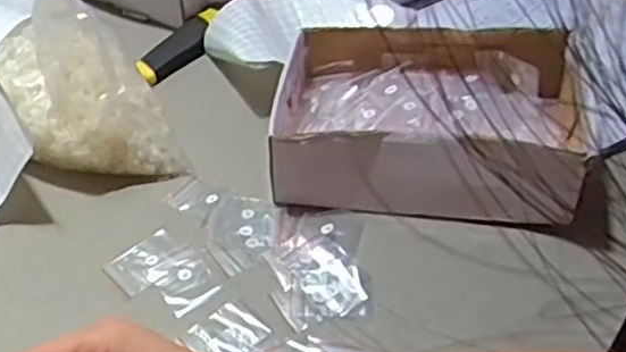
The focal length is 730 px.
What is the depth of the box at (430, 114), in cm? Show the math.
Edges: (269, 126), (589, 126)
Physical size ≈ 26.1 cm
Size in the image = 589 - 269 = 320 px
Distance from the camera = focal length × physical size / size in the image = 730 × 26.1 / 320 = 59.5 cm
